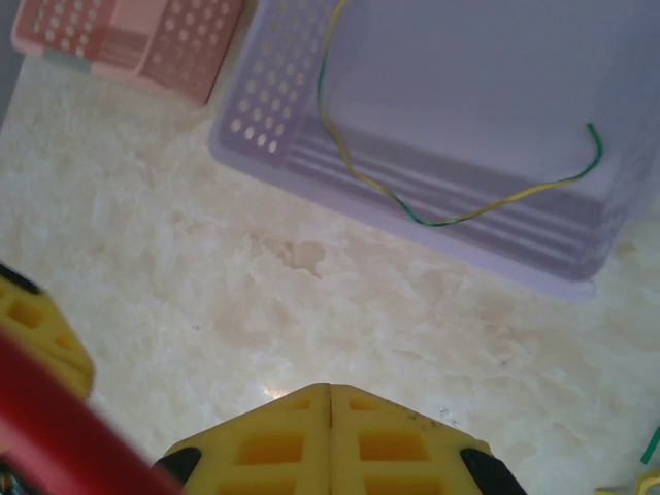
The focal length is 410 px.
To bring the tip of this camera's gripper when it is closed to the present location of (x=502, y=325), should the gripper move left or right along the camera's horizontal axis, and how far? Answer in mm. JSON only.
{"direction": "right", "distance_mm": 114}

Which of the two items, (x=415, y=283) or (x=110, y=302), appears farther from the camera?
(x=110, y=302)

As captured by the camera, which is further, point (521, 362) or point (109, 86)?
point (109, 86)

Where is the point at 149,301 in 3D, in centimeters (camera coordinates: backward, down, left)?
(-40.3, 5.0, 18.1)

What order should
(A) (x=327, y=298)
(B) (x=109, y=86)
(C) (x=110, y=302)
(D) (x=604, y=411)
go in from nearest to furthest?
1. (D) (x=604, y=411)
2. (A) (x=327, y=298)
3. (C) (x=110, y=302)
4. (B) (x=109, y=86)

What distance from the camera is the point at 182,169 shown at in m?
0.403

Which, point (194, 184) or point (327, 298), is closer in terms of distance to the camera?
point (327, 298)

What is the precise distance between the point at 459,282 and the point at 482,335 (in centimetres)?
3.9

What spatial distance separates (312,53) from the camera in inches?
12.92

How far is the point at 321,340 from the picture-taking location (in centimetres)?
32.2

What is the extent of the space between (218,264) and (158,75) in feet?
0.551

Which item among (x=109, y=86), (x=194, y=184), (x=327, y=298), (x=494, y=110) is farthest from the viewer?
(x=109, y=86)

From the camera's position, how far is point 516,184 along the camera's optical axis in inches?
10.71

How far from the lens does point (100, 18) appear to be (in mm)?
461

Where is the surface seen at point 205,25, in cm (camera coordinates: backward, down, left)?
(-35.8, -20.2, 11.1)

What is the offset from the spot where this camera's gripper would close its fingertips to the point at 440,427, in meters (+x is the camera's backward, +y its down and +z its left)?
(0.023, -0.005, -0.019)

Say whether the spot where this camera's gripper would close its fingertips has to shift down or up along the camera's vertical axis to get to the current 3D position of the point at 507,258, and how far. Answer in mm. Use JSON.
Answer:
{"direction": "up", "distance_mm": 32}

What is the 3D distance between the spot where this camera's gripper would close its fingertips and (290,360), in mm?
246

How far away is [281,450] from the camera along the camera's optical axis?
7.2cm

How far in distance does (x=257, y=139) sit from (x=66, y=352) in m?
0.225

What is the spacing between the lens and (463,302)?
0.921 ft

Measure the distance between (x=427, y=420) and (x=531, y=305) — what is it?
22.2cm

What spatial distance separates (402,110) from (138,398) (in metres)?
0.362

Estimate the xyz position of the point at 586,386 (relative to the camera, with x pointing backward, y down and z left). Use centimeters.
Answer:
(-24.6, 8.2, -15.7)

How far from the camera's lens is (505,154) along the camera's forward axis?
277 millimetres

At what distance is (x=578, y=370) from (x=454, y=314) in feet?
0.265

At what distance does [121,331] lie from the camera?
41.5 cm
